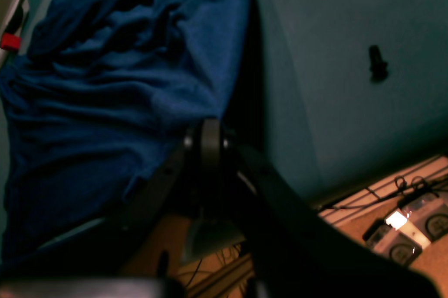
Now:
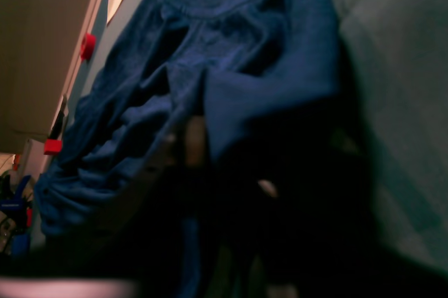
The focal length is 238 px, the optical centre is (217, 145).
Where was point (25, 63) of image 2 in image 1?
out of view
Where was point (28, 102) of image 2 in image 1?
out of view
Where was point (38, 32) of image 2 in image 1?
out of view
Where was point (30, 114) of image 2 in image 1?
out of view
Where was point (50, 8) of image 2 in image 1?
out of view
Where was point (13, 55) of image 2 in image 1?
out of view
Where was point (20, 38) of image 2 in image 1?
out of view
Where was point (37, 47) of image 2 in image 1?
out of view
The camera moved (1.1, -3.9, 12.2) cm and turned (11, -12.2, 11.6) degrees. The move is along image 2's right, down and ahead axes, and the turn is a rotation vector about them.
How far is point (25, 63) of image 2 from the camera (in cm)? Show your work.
Match in image 1: out of view, so can't triangulate
Depth ≈ 59.6 cm
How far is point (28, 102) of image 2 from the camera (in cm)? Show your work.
Match in image 1: out of view, so can't triangulate
Depth ≈ 66.0 cm
